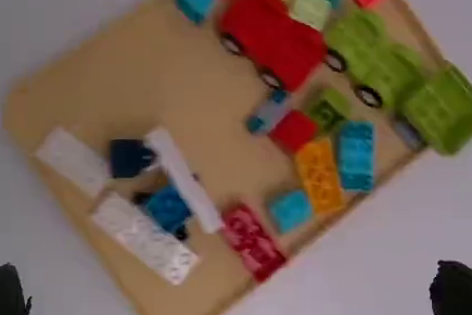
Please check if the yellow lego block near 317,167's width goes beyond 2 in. no
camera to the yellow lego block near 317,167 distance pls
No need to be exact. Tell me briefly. Roughly 15 in.
